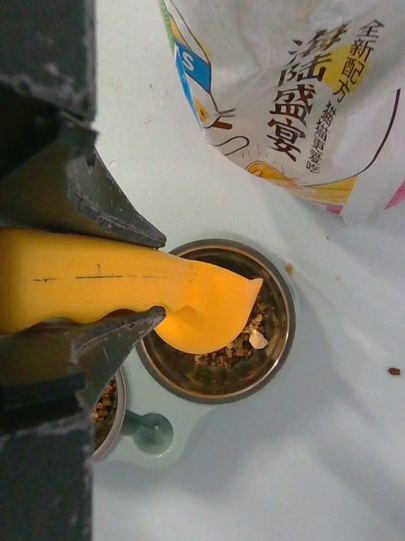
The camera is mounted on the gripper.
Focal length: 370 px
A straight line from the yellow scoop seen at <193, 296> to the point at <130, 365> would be 161 mm long.
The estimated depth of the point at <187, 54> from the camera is 166 mm.
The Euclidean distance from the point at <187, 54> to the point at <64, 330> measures 146 mm.
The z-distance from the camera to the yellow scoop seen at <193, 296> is 158 mm.
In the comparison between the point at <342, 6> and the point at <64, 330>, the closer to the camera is the point at <64, 330>.
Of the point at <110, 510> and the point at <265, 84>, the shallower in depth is the point at <265, 84>.
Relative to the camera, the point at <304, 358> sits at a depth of 337 mm.
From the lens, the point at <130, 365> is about 295 mm away.
